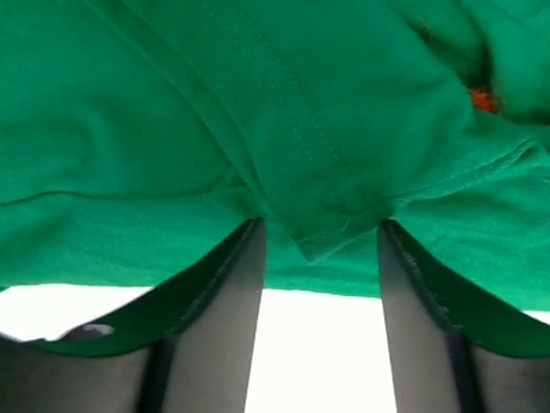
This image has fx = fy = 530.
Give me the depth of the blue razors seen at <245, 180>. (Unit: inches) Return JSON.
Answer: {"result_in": null}
